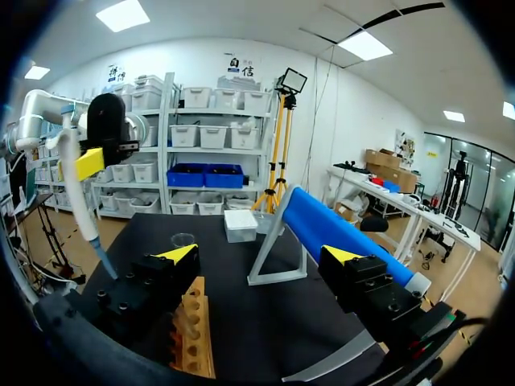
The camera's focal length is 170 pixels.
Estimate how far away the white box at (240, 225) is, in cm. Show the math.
Actual span ~ 11.3 cm
Edge pixels: (224, 227), (257, 224)
Span in pixels = sqrt((257 - 224)**2 + (227 - 224)**2) = 33 px
Distance = focal length * actual span / span in pixels = 170 * 11.3 / 33 = 58.2 cm
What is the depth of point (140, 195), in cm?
181.3
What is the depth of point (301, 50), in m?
1.955
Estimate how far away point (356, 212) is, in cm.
235.4
